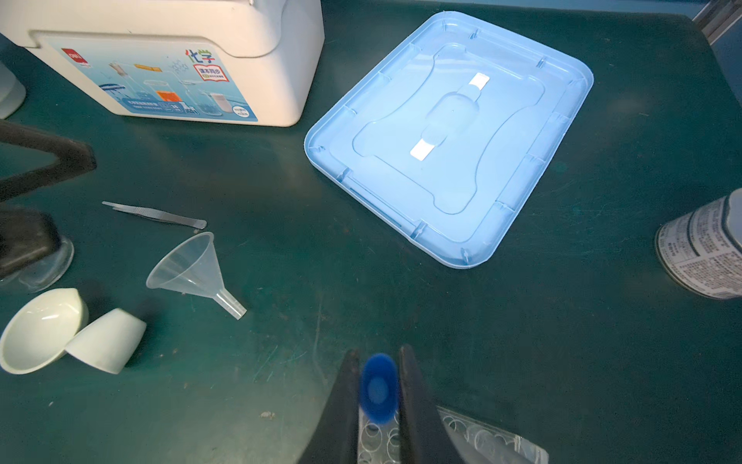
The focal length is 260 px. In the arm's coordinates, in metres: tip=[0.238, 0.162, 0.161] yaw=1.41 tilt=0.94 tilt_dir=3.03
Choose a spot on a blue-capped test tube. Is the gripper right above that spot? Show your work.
Blue-capped test tube: pixel (377, 391)
Spot straight below the gripper: (370, 360)
Offset right in the picture ≈ 0.003 m
Offset up in the picture ≈ -0.008 m
Picture right, in the arm's axes = (cos(yaw), sin(yaw)) = (cos(1.41), sin(1.41)) = (0.160, 0.987)
Picture up, in the arm's axes = (-sin(yaw), cos(yaw)) = (-0.987, 0.160)
Move = offset right × picture right + offset up × picture up = 0.003 × (0.160, 0.987) + (-0.008) × (-0.987, 0.160) = (0.008, 0.002) m
New position = tip + move = (0.238, 0.162) + (0.008, 0.002) = (0.246, 0.164) m
Distance to move = √(0.008² + 0.002²) = 0.008 m
Lined up (within 0.02 m)? 0.008 < 0.02, so yes
